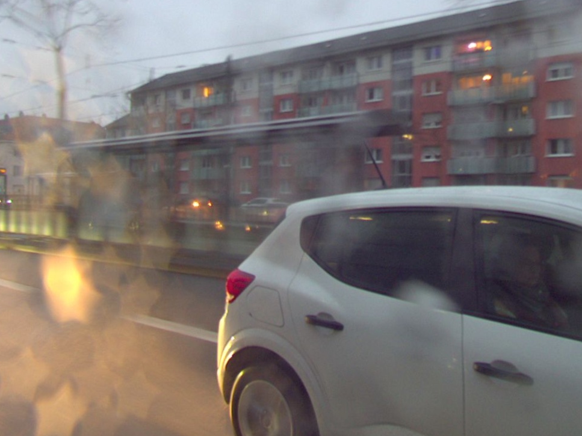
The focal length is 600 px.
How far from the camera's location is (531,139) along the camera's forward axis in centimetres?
4293

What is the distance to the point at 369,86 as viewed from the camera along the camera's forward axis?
51687 millimetres

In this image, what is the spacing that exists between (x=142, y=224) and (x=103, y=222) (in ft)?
6.77

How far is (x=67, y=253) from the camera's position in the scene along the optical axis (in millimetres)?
14201

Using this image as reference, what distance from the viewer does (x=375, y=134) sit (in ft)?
36.3

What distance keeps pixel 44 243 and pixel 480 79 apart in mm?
38552

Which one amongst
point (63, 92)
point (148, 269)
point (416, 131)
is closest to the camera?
point (416, 131)

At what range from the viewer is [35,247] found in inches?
605

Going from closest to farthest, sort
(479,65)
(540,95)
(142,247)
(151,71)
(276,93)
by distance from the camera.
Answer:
(142,247)
(151,71)
(540,95)
(479,65)
(276,93)

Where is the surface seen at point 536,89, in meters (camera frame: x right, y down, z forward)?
(17.59, -8.92, 41.75)

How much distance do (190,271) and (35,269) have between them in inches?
128

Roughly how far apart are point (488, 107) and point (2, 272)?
39634 millimetres

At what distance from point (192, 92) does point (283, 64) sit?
1435 cm

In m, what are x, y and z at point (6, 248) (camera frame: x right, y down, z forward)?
(-7.50, 0.76, 16.38)

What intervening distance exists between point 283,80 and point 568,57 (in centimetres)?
2765

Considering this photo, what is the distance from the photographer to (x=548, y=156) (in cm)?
4138

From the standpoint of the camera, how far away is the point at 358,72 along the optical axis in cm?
5245

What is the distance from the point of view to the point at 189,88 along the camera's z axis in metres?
68.6

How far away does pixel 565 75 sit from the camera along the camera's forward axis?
134ft

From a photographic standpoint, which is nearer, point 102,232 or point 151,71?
point 102,232

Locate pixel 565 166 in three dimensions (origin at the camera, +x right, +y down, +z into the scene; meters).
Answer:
(19.07, -3.45, 40.65)

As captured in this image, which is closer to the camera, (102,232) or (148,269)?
(148,269)

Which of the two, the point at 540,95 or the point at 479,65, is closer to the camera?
the point at 540,95
